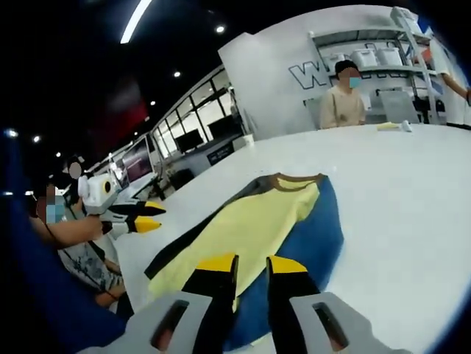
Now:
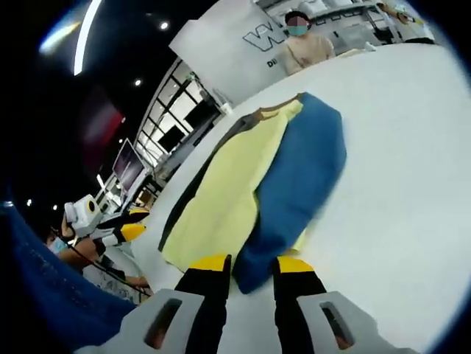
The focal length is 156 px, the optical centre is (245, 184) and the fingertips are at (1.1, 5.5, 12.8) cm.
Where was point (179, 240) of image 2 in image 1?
[170, 279]
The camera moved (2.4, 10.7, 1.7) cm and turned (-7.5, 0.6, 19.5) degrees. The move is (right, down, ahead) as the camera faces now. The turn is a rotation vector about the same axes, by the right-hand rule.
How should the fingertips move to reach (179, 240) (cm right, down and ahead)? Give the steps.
Same point in image 1: (170, 279)
Lens distortion: too large to triangulate
Depth by eye ≈ 24.1 cm
Right of the camera ≈ -11.4 cm
Down from the camera ≈ 9.7 cm
Offset = (right, down, depth) − fingertips = (-11.4, 9.7, 24.1) − (1.1, 5.5, 12.8) = (-12.5, 4.2, 11.3) cm
Between the fingers? no
